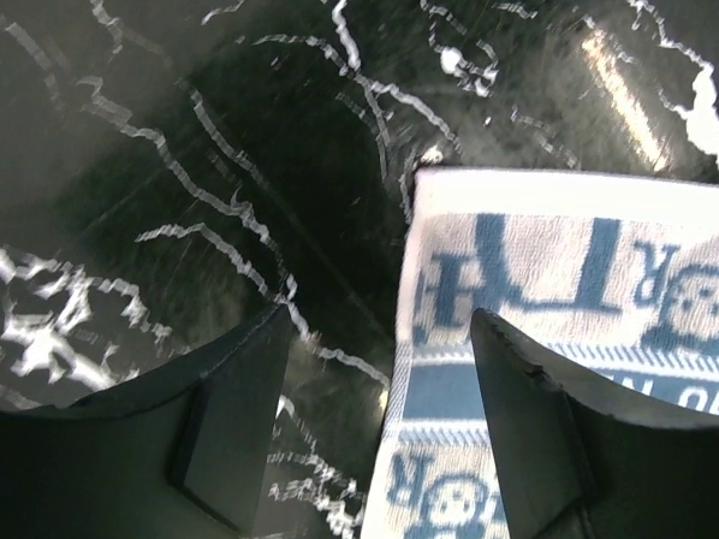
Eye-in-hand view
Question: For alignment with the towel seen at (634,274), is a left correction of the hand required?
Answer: no

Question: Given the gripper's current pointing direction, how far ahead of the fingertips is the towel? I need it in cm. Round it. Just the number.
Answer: 2

